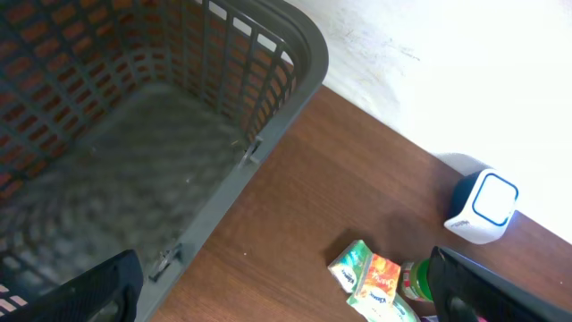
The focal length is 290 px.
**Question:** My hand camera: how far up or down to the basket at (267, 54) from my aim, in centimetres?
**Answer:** Up by 4cm

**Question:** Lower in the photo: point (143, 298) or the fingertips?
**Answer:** Point (143, 298)

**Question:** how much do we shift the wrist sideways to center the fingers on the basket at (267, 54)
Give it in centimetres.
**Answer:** Left by 2cm

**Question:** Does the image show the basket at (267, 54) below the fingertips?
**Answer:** No

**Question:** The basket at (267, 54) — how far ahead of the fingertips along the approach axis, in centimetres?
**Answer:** About 29cm

